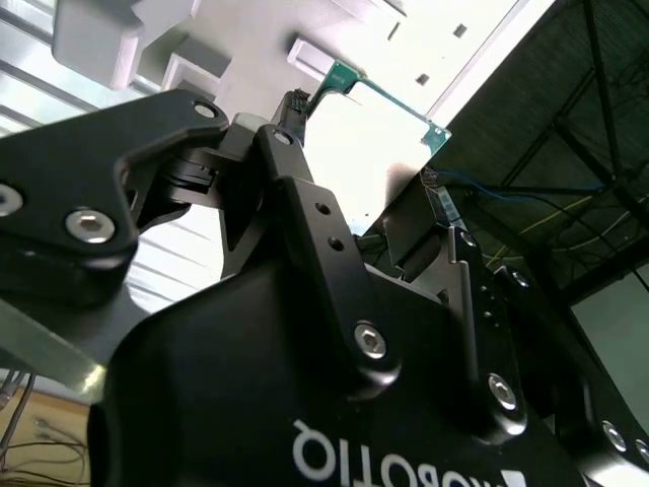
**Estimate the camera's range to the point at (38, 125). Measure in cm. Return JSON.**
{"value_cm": 32.4}

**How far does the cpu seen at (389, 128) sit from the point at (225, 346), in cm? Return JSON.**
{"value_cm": 10.8}

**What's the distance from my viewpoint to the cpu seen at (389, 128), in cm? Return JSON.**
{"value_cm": 14.7}

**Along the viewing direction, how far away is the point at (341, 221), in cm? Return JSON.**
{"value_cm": 9.2}

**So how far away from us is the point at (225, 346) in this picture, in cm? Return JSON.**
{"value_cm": 6.5}

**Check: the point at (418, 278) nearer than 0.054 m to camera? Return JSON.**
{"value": false}

